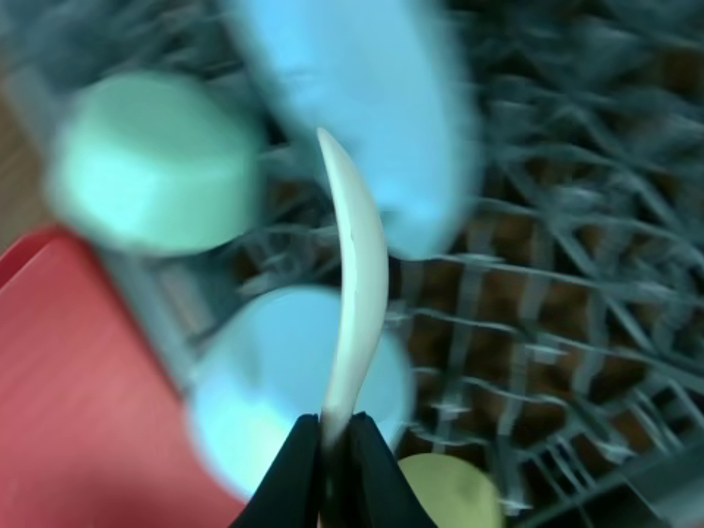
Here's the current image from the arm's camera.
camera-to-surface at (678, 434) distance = 0.285 meters
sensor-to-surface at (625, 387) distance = 0.293 meters
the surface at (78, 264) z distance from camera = 0.384 meters
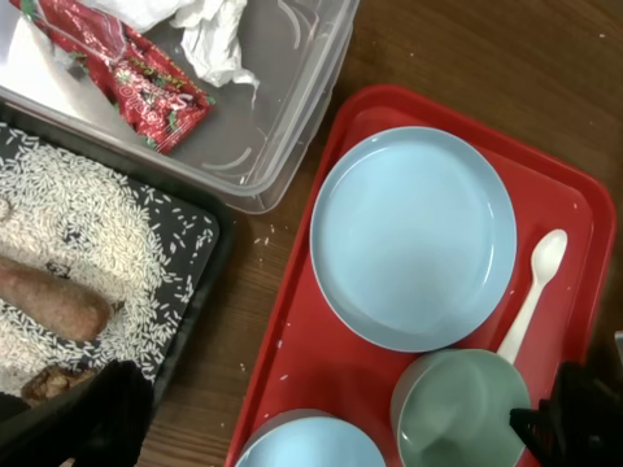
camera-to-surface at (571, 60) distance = 0.393 meters
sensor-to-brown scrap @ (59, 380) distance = 0.301 meters
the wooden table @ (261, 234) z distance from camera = 0.335 meters
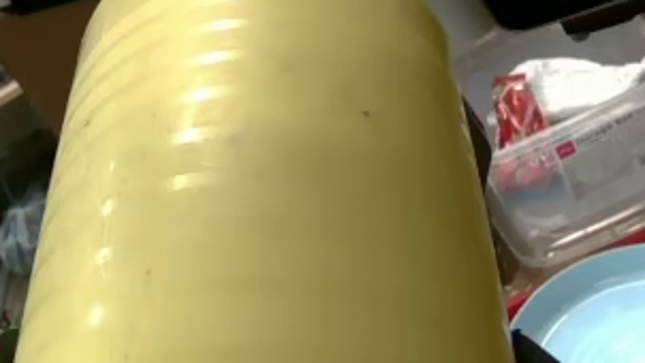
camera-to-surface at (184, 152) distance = 0.075 meters
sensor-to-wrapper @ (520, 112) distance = 0.621 meters
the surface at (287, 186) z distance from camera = 0.073 meters
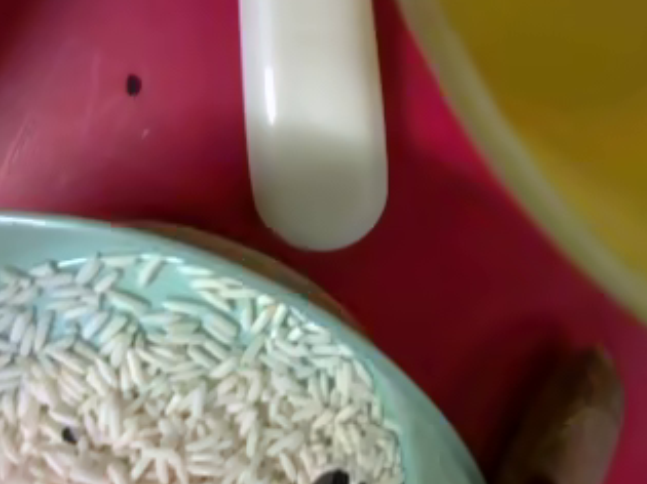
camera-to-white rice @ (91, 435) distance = 0.117 meters
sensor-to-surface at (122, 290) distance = 0.114 meters
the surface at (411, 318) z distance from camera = 0.123 meters
